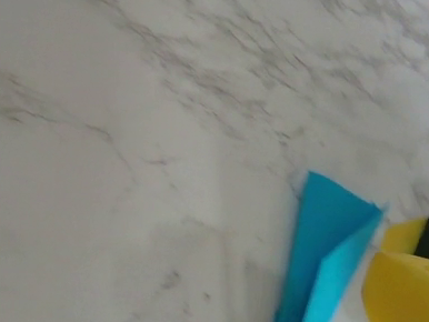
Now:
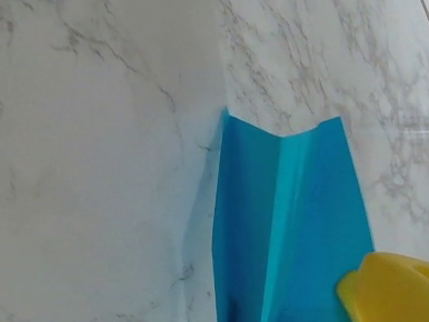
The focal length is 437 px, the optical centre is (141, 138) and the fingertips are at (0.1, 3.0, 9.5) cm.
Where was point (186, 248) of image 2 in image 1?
[161, 257]
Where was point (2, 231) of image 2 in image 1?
out of view
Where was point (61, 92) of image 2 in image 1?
out of view
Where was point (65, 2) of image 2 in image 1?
out of view
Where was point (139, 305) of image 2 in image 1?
[120, 319]
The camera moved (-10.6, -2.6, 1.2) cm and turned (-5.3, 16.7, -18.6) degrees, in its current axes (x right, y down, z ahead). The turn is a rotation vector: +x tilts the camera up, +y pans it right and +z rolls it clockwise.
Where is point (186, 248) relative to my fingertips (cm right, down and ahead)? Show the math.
Match in image 1: (161, 257)
Lens distortion: small
Corrected for the turn = (161, 257) rotated by (5.3, -16.7, 18.6) degrees = (1, 198)
Shift in x = 1 - 186 = -185 px
Pixels from centre = 1 - 141 = -140 px
Depth = (focal length * move right - pixels from centre * move ahead) / shift = (437 * (-10.6) - (-140) * 1.2) / (-185) = (-4632.2 - (-168)) / (-185) = -4464.2 / (-185) = 24.1 cm
Right of the camera = (x - centre x) * depth / focal length = (186 - 141) * 24.1 / 437 = 2.5 cm
Down from the camera = (y - centre y) * depth / focal length = (248 - 138) * 24.1 / 437 = 6.1 cm
From the fingertips = (right, down, depth) - fingertips = (2.5, 6.1, 24.1) - (0.1, 3.0, 9.5) = (2.4, 3.1, 14.6) cm
Between the fingers? no
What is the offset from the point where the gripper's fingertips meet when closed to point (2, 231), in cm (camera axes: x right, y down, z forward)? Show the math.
Match in image 1: out of view, so can't triangulate
Estimated depth ≈ 16.8 cm
Right of the camera = (x - centre x) * depth / focal length = (2 - 141) * 16.8 / 437 = -5.3 cm
Down from the camera = (y - centre y) * depth / focal length = (231 - 138) * 16.8 / 437 = 3.6 cm
From the fingertips = (right, down, depth) - fingertips = (-5.3, 3.6, 16.8) - (0.1, 3.0, 9.5) = (-5.4, 0.6, 7.3) cm
Between the fingers? no
